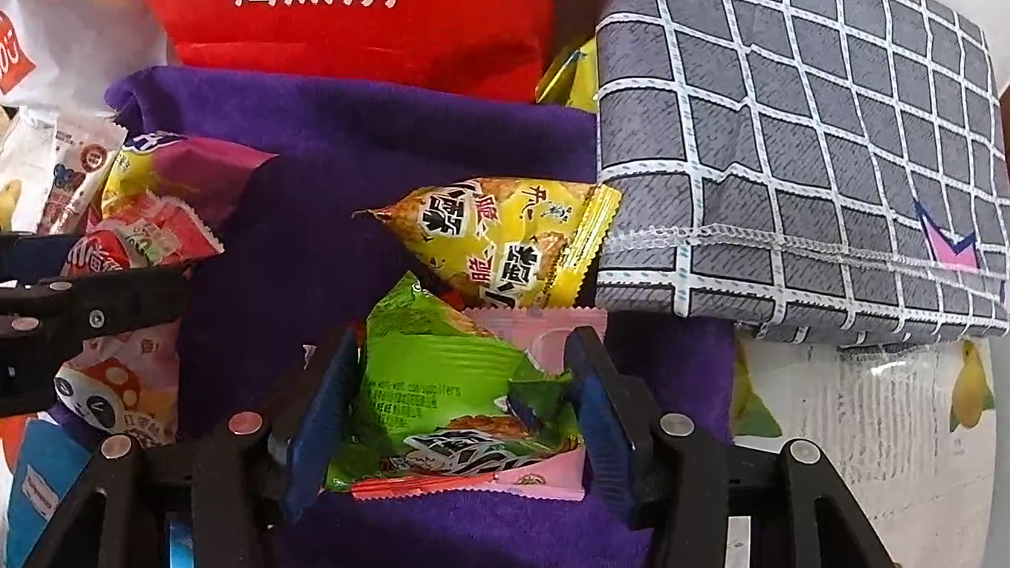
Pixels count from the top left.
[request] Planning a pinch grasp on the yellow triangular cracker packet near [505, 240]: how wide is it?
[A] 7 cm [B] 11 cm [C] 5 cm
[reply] [C] 5 cm
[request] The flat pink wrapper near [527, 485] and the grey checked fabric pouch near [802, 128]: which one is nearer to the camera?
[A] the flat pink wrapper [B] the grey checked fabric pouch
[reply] [A] the flat pink wrapper
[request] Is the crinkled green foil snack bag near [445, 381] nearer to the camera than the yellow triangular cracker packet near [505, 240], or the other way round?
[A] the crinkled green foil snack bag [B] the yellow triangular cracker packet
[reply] [A] the crinkled green foil snack bag
